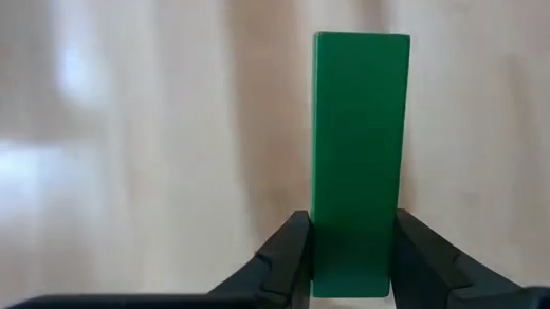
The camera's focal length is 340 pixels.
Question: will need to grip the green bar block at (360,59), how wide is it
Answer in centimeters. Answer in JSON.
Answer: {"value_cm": 2.3}

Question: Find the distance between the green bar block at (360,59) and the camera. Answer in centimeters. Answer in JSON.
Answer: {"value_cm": 8.4}

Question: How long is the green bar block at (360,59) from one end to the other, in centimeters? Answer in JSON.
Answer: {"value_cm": 7.0}

